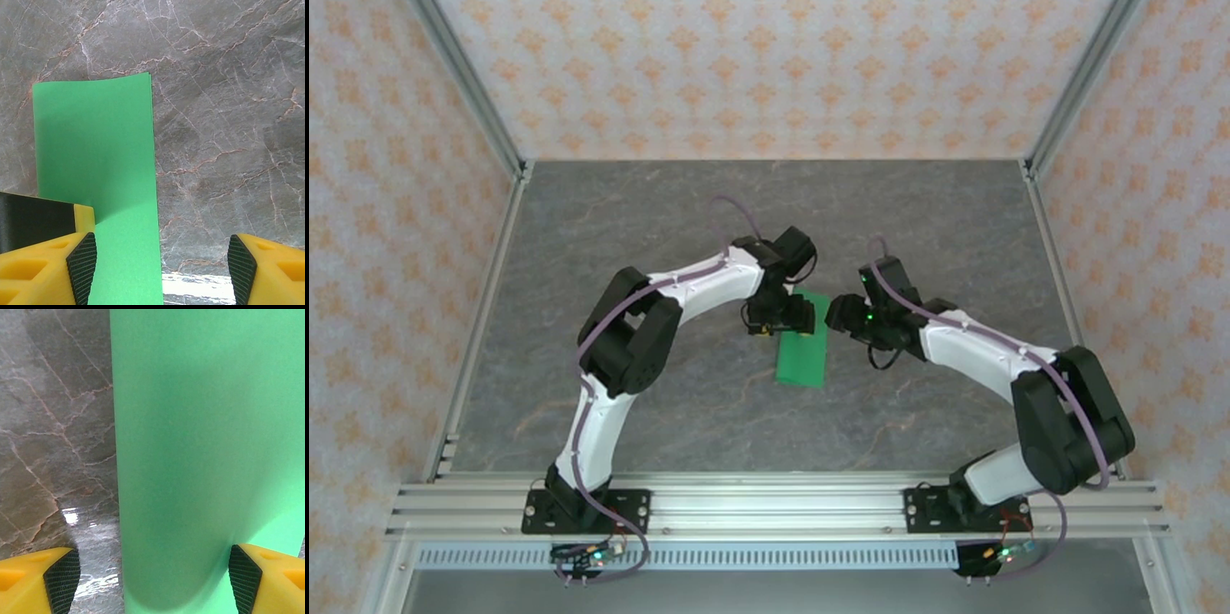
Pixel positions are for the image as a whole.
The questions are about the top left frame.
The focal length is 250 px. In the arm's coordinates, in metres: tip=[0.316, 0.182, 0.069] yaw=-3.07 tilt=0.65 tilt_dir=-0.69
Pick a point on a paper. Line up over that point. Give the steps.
Paper: pixel (95, 146)
Spot straight below the gripper: (208, 210)
Offset right in the picture: about -0.082 m
Offset up in the picture: about 0.036 m
Picture right, in the arm's axes = (cos(yaw), sin(yaw)) = (cos(-3.07), sin(-3.07)) = (-0.997, -0.072)
Picture up, in the arm's axes = (-sin(yaw), cos(yaw)) = (0.072, -0.997)
Move = offset right * picture right + offset up * picture up = -0.082 * (-0.997, -0.072) + 0.036 * (0.072, -0.997) = (0.084, -0.030) m
New position = tip + move = (0.316, 0.182) + (0.084, -0.030) = (0.400, 0.152) m
Distance to move = sqrt(0.084^2 + (-0.030)^2) = 0.089 m
Lined up before the move (within 0.02 m)? 0.089 >= 0.02, so no
